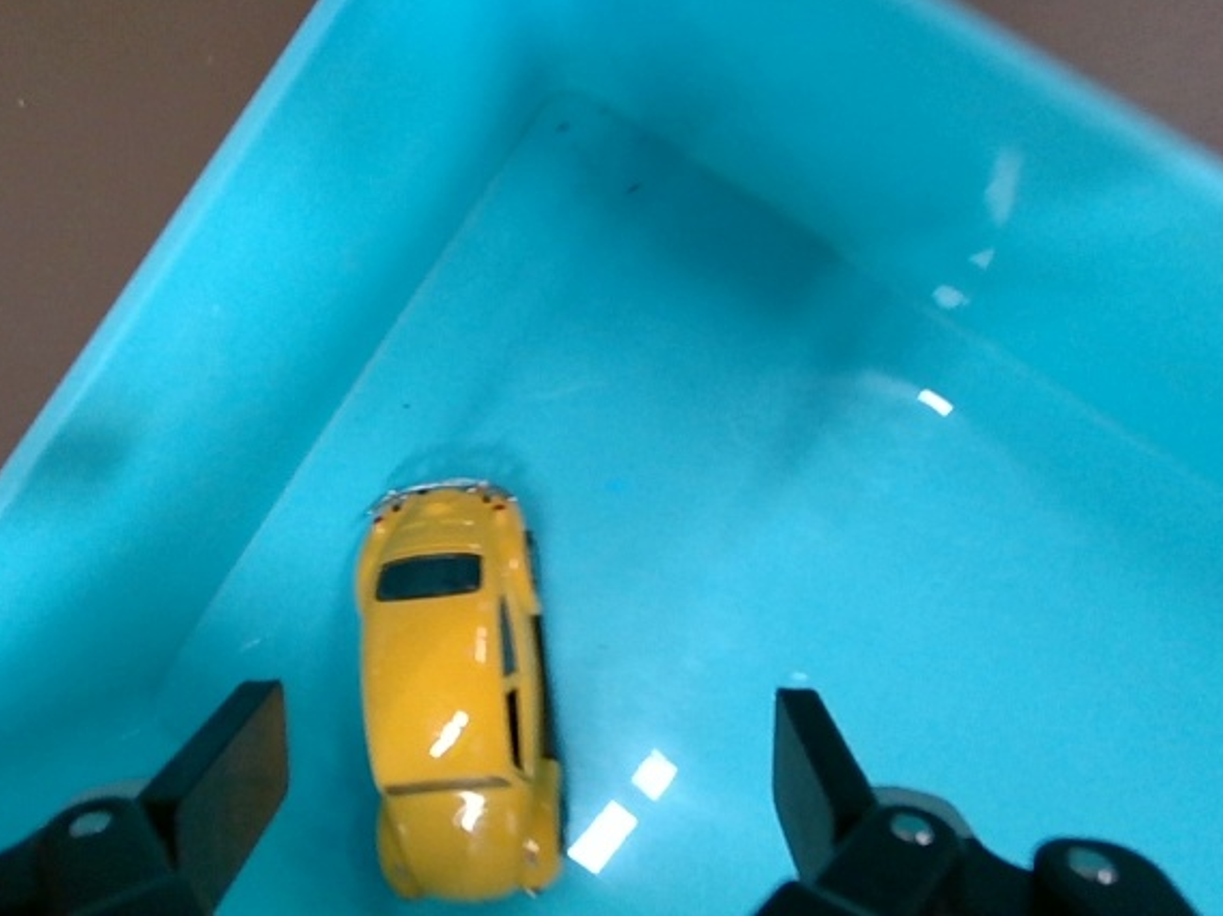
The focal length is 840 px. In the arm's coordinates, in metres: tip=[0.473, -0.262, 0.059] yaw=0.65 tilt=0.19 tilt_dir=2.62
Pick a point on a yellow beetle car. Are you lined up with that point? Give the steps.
Yellow beetle car: at (454, 691)
Where the gripper would land: (566, 637)
Error right in the image ≈ -0.024 m
Error up in the image ≈ -0.005 m
Image right, in the arm's axes = (cos(yaw), sin(yaw)) = (cos(0.65), sin(0.65)) = (0.796, 0.605)
Image up, in the arm's axes = (-sin(yaw), cos(yaw)) = (-0.605, 0.796)
Move = error right * image right + error up * image up = -0.024 * (0.796, 0.605) + (-0.005) * (-0.605, 0.796) = (-0.016, -0.018) m
Goal = tip + move = (0.473, -0.262) + (-0.016, -0.018) = (0.457, -0.280) m
Length of the move = sqrt((-0.016)^2 + (-0.018)^2) = 0.024 m
Lined up (within 0.02 m)? 0.024 >= 0.02, so no
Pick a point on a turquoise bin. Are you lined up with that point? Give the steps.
Turquoise bin: at (852, 340)
Where the gripper would land: (566, 637)
Error right in the image ≈ 0.078 m
Error up in the image ≈ 0.080 m
Image right, in the arm's axes = (cos(yaw), sin(yaw)) = (cos(0.65), sin(0.65)) = (0.796, 0.605)
Image up, in the arm's axes = (-sin(yaw), cos(yaw)) = (-0.605, 0.796)
Move = error right * image right + error up * image up = 0.078 * (0.796, 0.605) + 0.080 * (-0.605, 0.796) = (0.014, 0.111) m
Goal = tip + move = (0.473, -0.262) + (0.014, 0.111) = (0.487, -0.151) m
Length of the move = sqrt(0.014^2 + 0.111^2) = 0.112 m
Lined up (within 0.02 m)? 0.112 >= 0.02, so no
